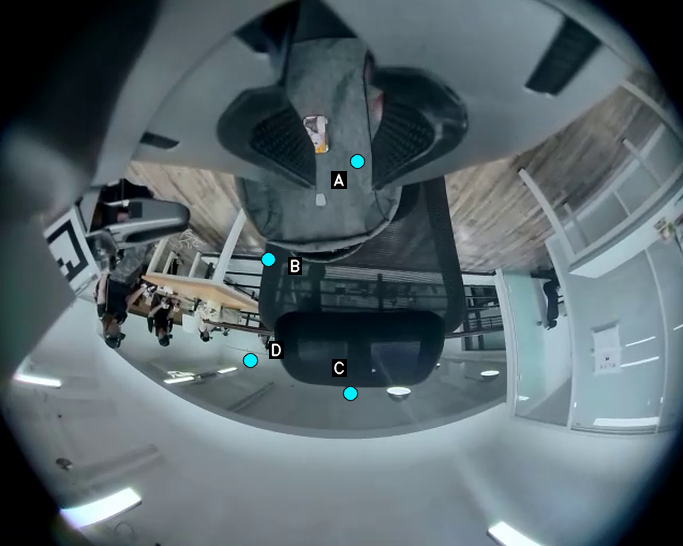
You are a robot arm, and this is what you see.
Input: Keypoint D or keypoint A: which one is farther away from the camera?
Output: It would be keypoint D.
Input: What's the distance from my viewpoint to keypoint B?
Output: Its depth is about 0.39 meters.
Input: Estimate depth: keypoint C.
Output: Around 4.44 meters.
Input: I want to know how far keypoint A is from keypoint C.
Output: The distance is about 5.81 meters.
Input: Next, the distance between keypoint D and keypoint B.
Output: That's roughly 6.33 meters.
